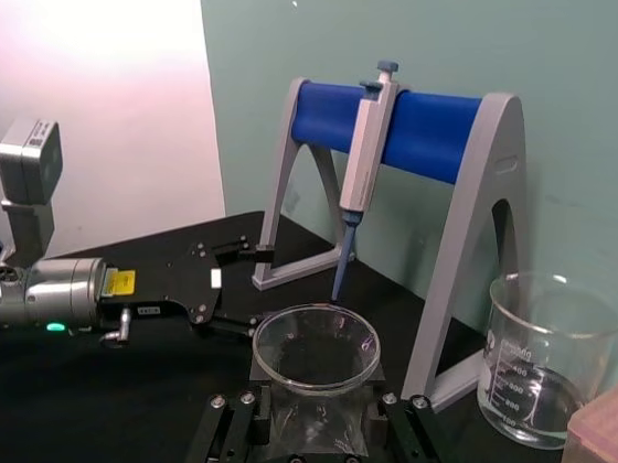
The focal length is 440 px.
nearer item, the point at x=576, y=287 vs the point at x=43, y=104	the point at x=576, y=287
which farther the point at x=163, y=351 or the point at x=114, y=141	the point at x=114, y=141
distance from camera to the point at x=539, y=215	410 mm
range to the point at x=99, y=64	896 mm
